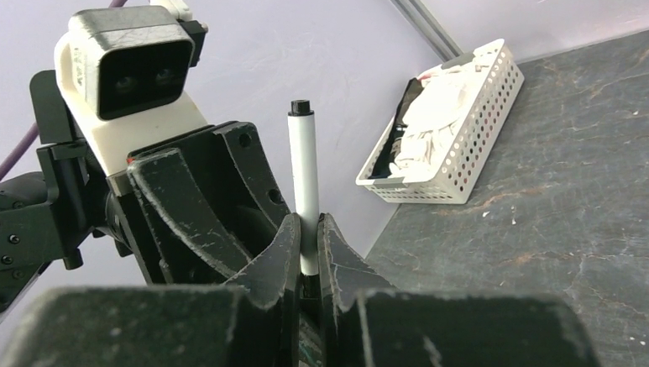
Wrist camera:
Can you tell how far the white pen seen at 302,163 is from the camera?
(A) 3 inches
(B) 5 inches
(B) 5 inches
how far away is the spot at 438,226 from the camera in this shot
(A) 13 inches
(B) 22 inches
(B) 22 inches
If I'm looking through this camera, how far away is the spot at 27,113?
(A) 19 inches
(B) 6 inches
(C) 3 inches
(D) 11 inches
(A) 19 inches
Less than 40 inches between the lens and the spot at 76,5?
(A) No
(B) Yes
(B) Yes
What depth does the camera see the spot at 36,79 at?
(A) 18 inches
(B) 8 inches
(B) 8 inches
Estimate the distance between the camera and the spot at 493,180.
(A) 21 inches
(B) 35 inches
(A) 21 inches
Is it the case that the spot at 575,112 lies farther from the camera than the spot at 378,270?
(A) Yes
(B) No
(B) No
